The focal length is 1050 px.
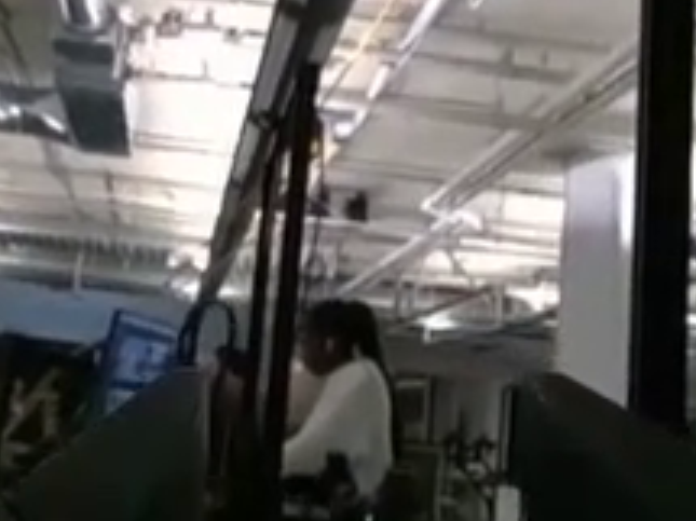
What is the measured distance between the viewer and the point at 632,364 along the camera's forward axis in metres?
0.830

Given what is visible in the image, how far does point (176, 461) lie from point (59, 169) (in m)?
5.442

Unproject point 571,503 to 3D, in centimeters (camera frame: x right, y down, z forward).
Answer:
(1.9, 2.1, 9.2)

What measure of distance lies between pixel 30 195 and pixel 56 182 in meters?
0.150

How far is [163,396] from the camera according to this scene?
0.324 ft

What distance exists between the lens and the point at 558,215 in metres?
5.485

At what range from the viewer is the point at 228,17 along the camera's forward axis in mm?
4181

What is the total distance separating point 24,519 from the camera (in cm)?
7.2

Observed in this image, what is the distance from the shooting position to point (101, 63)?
14.317 ft

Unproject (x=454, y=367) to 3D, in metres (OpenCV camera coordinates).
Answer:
(0.539, 0.545, 5.428)

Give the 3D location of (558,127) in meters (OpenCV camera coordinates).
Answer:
(0.988, -0.629, 5.022)

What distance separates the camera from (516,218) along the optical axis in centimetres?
550.2

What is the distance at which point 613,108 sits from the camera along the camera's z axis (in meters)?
4.883

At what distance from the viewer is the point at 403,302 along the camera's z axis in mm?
5615

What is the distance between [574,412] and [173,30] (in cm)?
428.3
